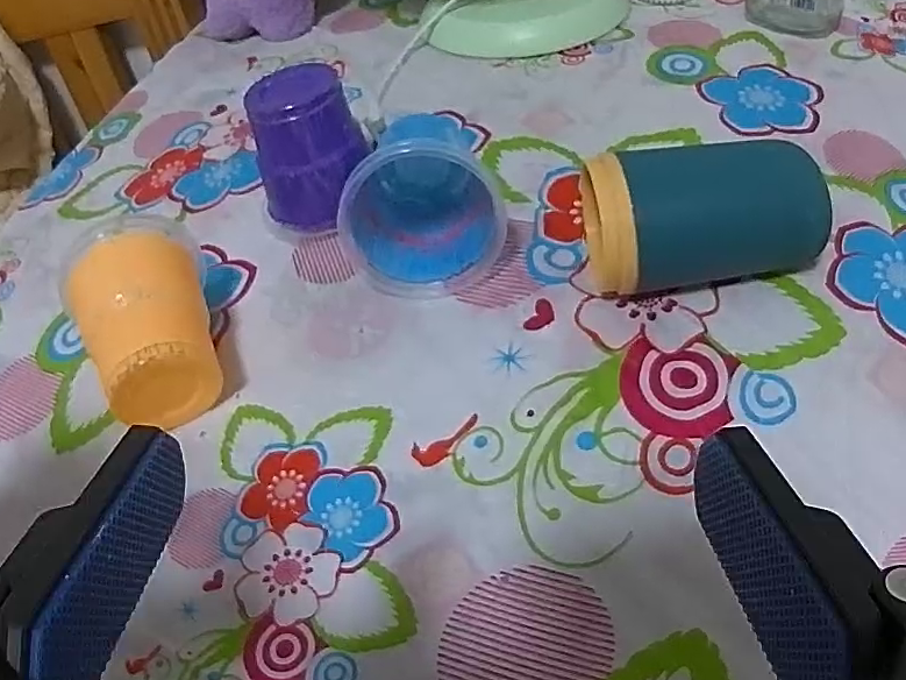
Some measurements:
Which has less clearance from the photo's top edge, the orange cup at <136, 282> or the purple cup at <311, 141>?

The purple cup

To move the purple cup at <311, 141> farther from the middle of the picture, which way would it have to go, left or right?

Left

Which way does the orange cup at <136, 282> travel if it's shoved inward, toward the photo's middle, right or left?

Right

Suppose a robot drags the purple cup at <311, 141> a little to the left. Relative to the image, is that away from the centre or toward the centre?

Away from the centre

